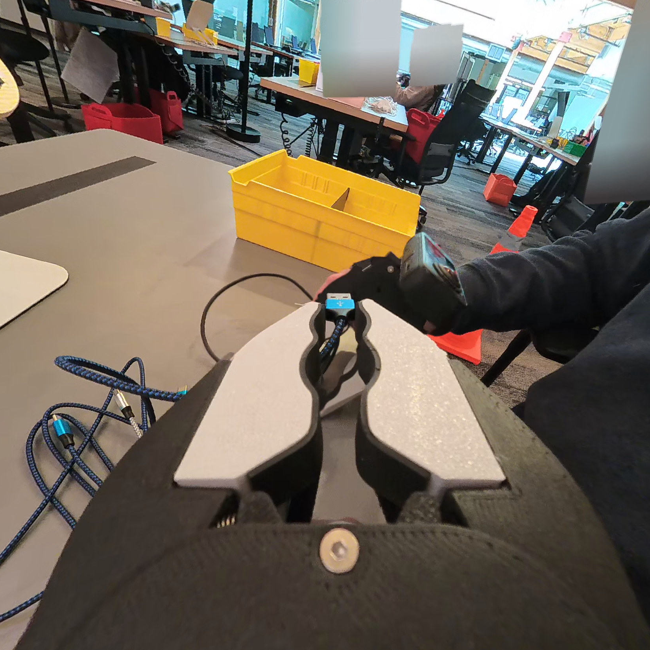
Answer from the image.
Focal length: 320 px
the spot at pixel (475, 87) depth value (centimetres)	199.2
camera range to the spot at pixel (409, 299) (centimetres)	19.4
Euclidean the spot at pixel (56, 252)–the spot at pixel (558, 282) (centimetres)	61.4
the spot at pixel (449, 120) depth value (centimetres)	211.0
3D distance between the spot at pixel (475, 87) and the spot at pixel (449, 120) (centimetres)	21.5
